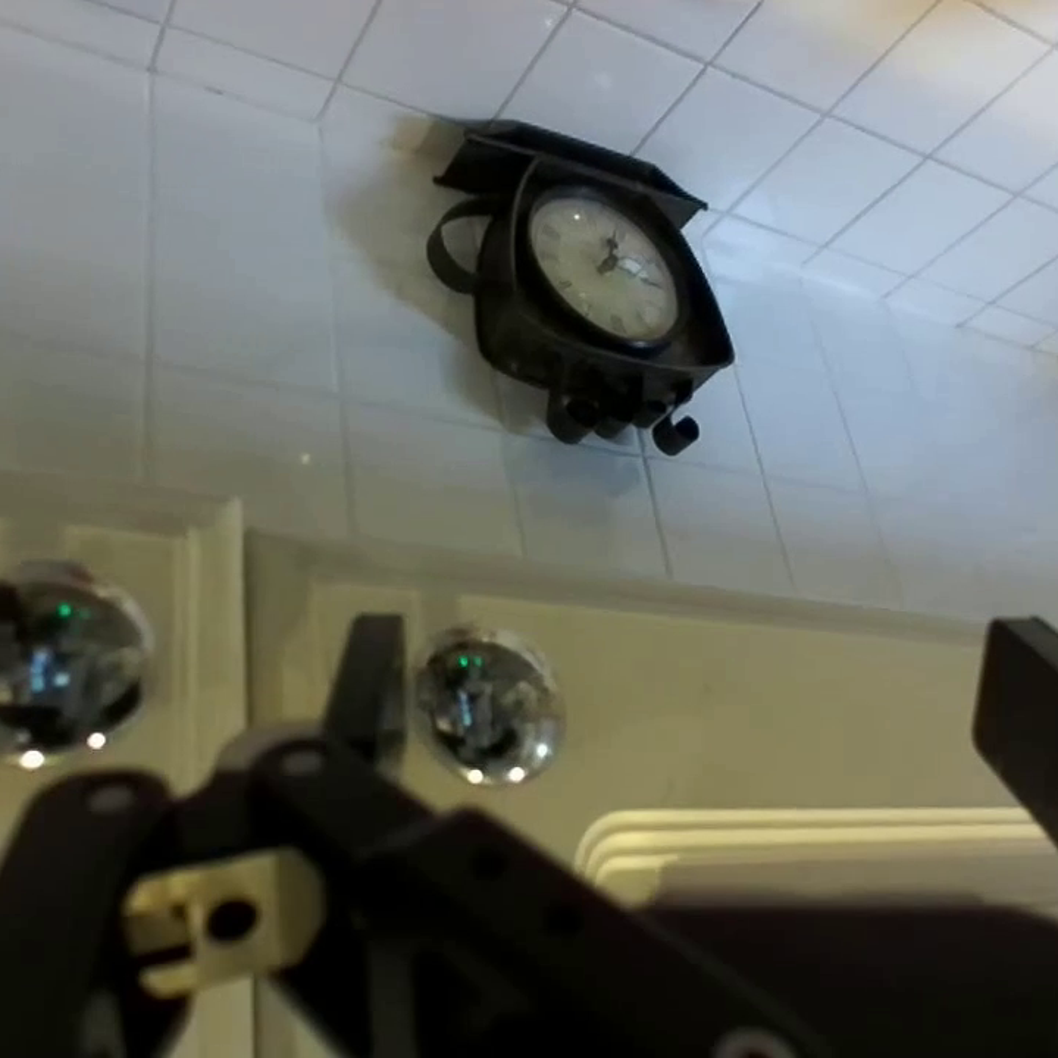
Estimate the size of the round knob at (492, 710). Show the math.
Physical span ≈ 3.1 cm
Edges: (462, 626), (518, 783)
Span in the image = √((518 − 462)² + (783 − 626)²) = 167 px
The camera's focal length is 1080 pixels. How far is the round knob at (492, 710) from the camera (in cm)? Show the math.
Distance = focal length × physical span ÷ span in the image = 1080 × 3.1 ÷ 167 = 20.0 cm
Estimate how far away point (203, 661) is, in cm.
17.9
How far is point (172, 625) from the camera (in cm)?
17.7
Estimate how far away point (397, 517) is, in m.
0.599
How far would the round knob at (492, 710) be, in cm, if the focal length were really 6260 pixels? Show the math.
Distance = focal length × physical span ÷ span in the image = 6260 × 3.1 ÷ 167 = 116.2 cm
